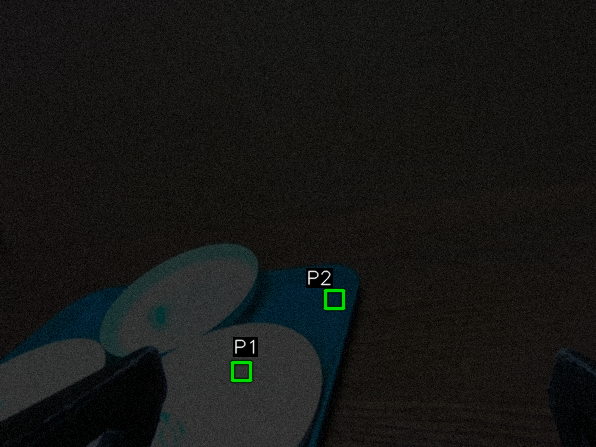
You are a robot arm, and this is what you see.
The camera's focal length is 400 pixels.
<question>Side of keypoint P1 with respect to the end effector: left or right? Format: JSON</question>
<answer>{"estimate": "left"}</answer>
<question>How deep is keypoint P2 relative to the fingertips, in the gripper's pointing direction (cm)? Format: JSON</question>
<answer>{"estimate_cm": 29.4}</answer>
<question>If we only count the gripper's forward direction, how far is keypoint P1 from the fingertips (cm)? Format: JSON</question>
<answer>{"estimate_cm": 20.3}</answer>
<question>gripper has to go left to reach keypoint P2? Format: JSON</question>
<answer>{"estimate": true}</answer>
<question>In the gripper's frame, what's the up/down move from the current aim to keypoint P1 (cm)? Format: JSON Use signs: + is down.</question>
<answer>{"down_cm": 20.4}</answer>
